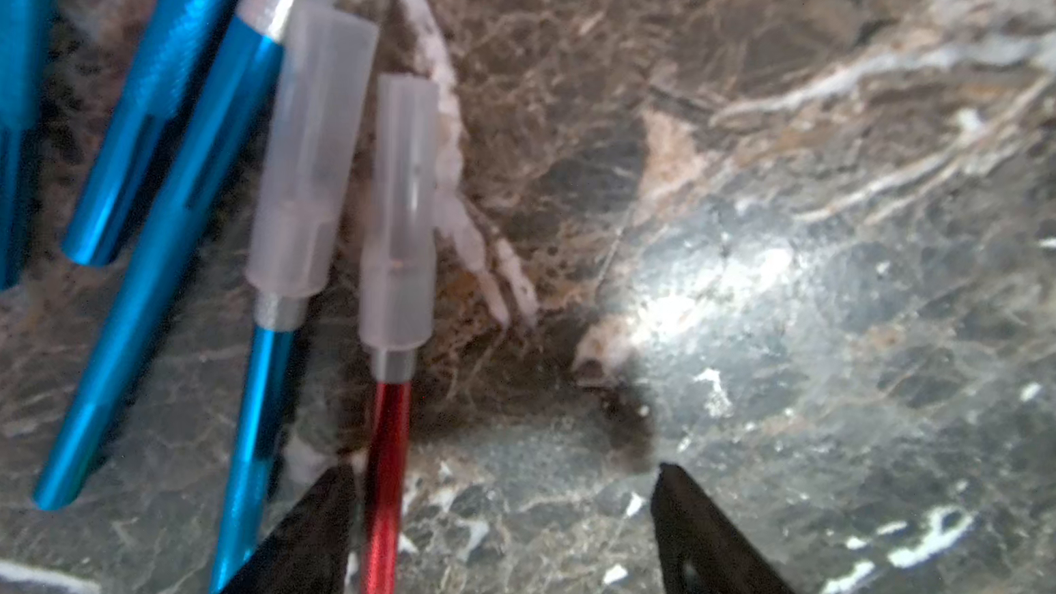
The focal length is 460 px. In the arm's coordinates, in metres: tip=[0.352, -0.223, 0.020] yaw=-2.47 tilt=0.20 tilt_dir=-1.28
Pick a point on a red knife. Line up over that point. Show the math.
Red knife: at (386, 506)
Going straight down, the gripper lands at: (499, 473)
Error right in the picture ≈ -0.024 m
Error up in the picture ≈ 0.000 m
Picture right, in the arm's axes = (cos(yaw), sin(yaw)) = (cos(-2.47), sin(-2.47)) = (-0.783, -0.622)
Picture up, in the arm's axes = (-sin(yaw), cos(yaw)) = (0.622, -0.783)
Move = error right × picture right + error up × picture up = -0.024 × (-0.783, -0.622) + 0.000 × (0.622, -0.783) = (0.019, 0.015) m
Goal = tip + move = (0.352, -0.223) + (0.019, 0.015) = (0.371, -0.208) m
Length of the move = √(0.019² + 0.015²) = 0.024 m
Already lined up (within 0.02 m)? 0.024 ≥ 0.02, so no
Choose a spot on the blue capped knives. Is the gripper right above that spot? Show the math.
Blue capped knives: at (170, 258)
Going straight down, the gripper lands at: (499, 473)
Error right in the picture ≈ -0.053 m
Error up in the picture ≈ 0.050 m
Picture right, in the arm's axes = (cos(yaw), sin(yaw)) = (cos(-2.47), sin(-2.47)) = (-0.783, -0.622)
Picture up, in the arm's axes = (-sin(yaw), cos(yaw)) = (0.622, -0.783)
Move = error right × picture right + error up × picture up = -0.053 × (-0.783, -0.622) + 0.050 × (0.622, -0.783) = (0.073, -0.006) m
Goal = tip + move = (0.352, -0.223) + (0.073, -0.006) = (0.425, -0.229) m
Length of the move = √(0.073² + (-0.006)²) = 0.073 m
Lined up (within 0.02 m)? 0.073 ≥ 0.02, so no
